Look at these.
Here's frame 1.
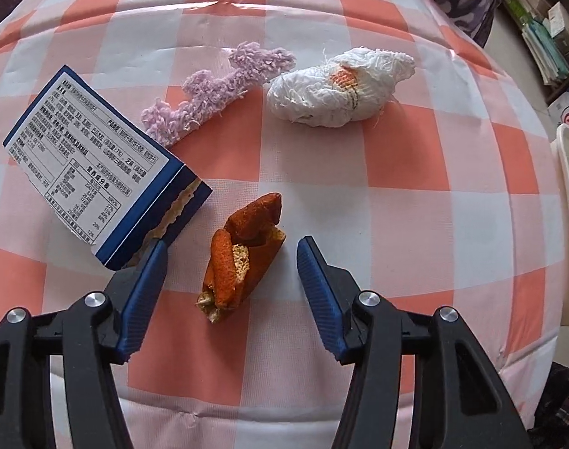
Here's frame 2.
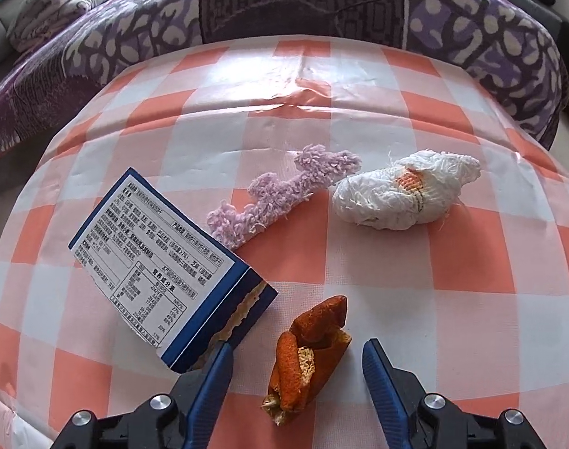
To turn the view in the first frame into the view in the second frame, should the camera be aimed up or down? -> up
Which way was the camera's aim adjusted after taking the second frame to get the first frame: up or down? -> down
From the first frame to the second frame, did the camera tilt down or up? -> up
